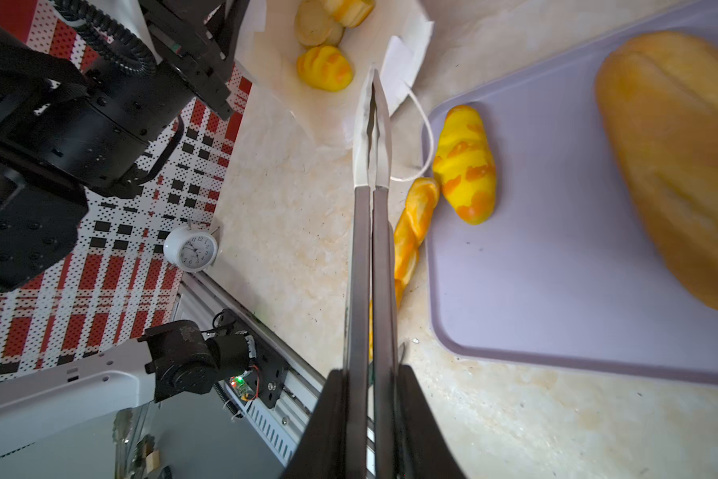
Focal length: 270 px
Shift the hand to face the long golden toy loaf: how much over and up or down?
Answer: 20.7 centimetres to the right and 4.7 centimetres up
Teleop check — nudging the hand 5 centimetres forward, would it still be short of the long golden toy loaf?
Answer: yes
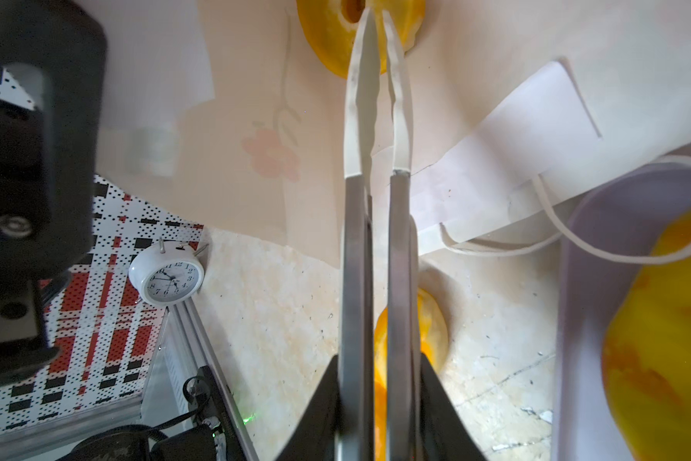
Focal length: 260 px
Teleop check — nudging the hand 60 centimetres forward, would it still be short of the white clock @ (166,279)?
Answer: no
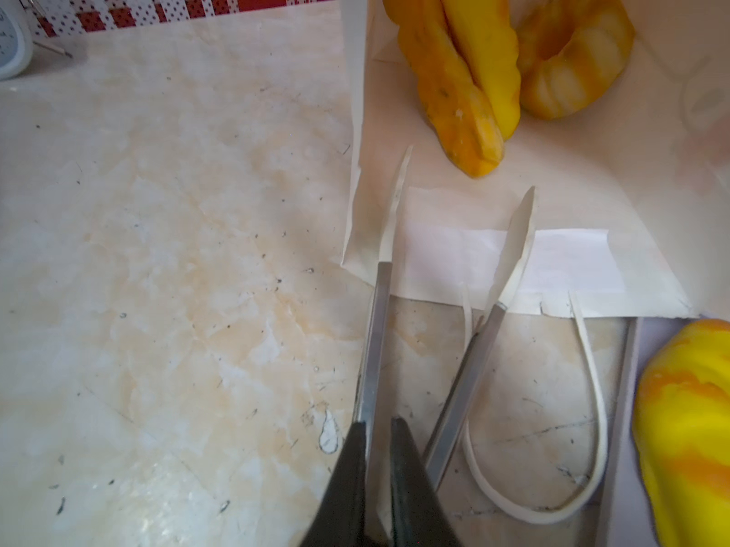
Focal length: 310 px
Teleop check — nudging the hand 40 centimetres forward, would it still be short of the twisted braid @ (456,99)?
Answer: no
